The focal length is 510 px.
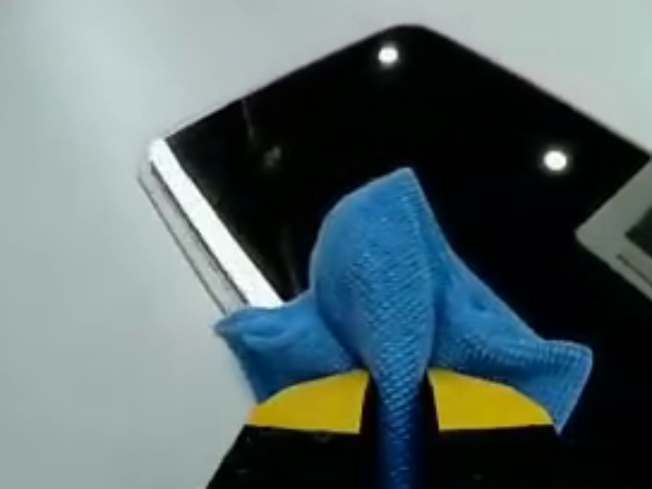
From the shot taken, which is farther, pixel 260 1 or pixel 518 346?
pixel 260 1

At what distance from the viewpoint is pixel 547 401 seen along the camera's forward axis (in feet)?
0.37

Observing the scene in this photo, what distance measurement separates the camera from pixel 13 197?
0.672 ft

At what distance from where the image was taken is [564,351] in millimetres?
114

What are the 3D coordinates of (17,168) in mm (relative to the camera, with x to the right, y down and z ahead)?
(-154, -30, 217)

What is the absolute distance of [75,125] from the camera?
233 mm

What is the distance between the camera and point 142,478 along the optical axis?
0.420 ft

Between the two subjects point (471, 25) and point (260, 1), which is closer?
point (471, 25)

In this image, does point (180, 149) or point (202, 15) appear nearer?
point (180, 149)

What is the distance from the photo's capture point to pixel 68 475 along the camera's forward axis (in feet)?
0.42

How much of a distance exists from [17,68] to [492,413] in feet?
1.13

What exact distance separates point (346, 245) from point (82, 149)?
0.16m

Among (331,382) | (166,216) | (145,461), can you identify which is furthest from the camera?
(166,216)

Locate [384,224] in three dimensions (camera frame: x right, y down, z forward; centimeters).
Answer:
(1.5, -0.5, 12.9)

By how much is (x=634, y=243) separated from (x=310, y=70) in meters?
0.17

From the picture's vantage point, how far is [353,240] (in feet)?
0.41

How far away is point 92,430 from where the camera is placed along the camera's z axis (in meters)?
0.14

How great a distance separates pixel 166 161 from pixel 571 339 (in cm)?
16.6

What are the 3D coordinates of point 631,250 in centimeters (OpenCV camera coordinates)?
(10.3, 0.6, 15.1)

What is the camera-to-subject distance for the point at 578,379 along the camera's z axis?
0.11 meters

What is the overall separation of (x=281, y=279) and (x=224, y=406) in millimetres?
45

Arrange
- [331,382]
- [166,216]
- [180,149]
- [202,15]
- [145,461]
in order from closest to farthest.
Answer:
[331,382]
[145,461]
[166,216]
[180,149]
[202,15]

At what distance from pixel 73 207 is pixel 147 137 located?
0.05 metres
